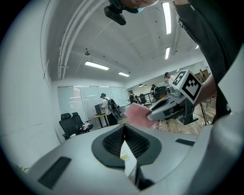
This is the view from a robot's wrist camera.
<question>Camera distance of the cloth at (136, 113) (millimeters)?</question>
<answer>198 millimeters</answer>
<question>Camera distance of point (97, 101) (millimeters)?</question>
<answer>3200 millimeters</answer>
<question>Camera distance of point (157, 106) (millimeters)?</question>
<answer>187 millimeters</answer>
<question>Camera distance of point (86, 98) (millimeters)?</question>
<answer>2730 millimeters</answer>
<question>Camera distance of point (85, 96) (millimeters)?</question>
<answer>2709 millimeters</answer>
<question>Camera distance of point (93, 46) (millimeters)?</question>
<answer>1972 millimeters</answer>
